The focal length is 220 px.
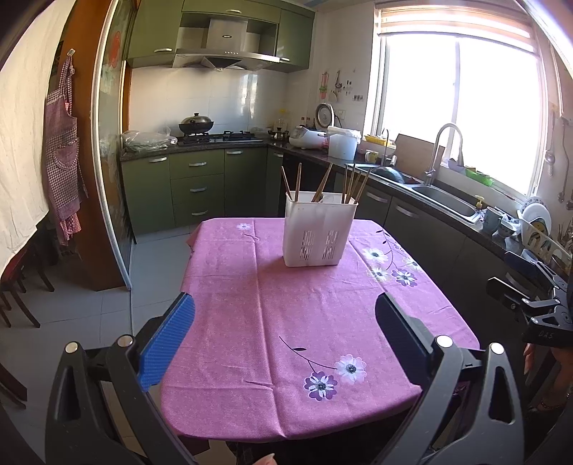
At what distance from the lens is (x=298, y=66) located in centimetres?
174.6

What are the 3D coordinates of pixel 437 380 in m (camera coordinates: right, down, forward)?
(0.048, 0.046, 0.045)

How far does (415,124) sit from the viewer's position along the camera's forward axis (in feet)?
4.245

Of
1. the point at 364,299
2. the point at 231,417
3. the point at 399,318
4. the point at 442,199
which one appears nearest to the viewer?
the point at 399,318

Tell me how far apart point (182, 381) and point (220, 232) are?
413mm

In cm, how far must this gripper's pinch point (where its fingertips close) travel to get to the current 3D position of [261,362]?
21.7

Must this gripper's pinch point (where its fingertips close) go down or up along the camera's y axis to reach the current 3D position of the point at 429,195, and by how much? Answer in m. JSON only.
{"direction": "up", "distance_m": 0.263}

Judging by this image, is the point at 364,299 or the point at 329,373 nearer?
the point at 329,373

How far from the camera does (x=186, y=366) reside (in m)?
0.253

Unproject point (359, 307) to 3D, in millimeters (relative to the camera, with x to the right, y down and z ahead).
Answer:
(146, 141, 393)

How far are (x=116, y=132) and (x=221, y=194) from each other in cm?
108.2

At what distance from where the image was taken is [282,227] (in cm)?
64.8

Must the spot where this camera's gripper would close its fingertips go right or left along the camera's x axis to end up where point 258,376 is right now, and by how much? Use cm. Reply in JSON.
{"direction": "left", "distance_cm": 3.7}

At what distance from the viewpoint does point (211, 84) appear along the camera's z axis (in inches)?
68.89

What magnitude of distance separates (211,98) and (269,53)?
0.741 m

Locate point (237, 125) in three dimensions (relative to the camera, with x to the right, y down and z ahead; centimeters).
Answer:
(-50.3, -116.5, 211.4)

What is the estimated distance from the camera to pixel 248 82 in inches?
75.80

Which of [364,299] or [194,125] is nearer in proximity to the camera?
[364,299]

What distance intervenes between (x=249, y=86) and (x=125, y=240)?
6.330 feet

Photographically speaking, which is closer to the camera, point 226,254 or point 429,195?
point 226,254

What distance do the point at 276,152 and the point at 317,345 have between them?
1683 mm

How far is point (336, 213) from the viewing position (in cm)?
42.8

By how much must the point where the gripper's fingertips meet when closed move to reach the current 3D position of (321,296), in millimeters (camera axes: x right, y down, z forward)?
(72, 86, 284)

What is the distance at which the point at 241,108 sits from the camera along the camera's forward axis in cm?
204.4

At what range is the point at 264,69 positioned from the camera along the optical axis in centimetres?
192.5

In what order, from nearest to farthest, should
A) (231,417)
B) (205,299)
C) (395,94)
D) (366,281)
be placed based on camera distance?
(231,417) < (205,299) < (366,281) < (395,94)

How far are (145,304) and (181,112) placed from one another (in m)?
1.746
